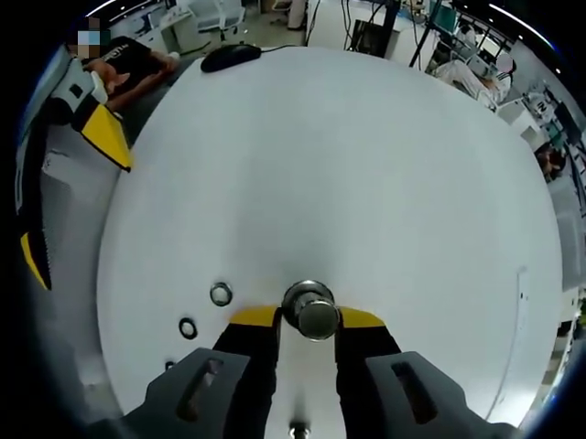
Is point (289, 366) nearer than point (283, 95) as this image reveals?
Yes

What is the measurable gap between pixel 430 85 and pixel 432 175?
0.877 ft

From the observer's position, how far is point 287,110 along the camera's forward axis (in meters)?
0.19

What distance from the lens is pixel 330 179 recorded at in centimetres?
16.5

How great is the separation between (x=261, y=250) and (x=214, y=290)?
0.05 meters

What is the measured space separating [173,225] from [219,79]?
0.778ft

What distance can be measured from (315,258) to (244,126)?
0.500ft

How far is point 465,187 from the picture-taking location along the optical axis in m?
0.17

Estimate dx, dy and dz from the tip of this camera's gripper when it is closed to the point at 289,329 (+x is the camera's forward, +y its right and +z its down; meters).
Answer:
(0.001, -0.012, 0.015)

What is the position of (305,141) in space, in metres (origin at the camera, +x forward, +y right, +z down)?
(0.178, 0.005, -0.080)

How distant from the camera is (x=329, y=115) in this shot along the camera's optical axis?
192mm

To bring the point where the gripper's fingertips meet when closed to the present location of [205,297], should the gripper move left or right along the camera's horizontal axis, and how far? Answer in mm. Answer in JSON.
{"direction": "left", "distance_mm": 78}

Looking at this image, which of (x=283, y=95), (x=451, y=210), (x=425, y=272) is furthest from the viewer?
(x=283, y=95)

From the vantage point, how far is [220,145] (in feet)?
0.57

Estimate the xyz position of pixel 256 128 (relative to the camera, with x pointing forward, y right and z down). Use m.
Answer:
(0.182, -0.045, -0.100)

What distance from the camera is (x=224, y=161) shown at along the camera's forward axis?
16.8cm

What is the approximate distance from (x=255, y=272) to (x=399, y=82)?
1.172 ft

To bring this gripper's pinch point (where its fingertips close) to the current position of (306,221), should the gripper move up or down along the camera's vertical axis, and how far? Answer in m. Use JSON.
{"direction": "up", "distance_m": 0.063}

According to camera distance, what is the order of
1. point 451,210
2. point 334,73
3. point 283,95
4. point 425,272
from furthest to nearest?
point 334,73 > point 283,95 > point 451,210 > point 425,272

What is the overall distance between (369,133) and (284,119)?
9.3 cm

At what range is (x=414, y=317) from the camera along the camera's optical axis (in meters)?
0.13

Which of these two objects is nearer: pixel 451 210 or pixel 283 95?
pixel 451 210

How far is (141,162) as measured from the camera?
17.0 cm

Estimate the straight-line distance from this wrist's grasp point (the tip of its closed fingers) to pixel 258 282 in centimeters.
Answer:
4.1

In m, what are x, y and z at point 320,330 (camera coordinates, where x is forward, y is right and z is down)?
(0.070, 0.008, 0.044)

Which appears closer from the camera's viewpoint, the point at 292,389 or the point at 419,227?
the point at 292,389

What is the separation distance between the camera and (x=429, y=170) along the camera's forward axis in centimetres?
17.5
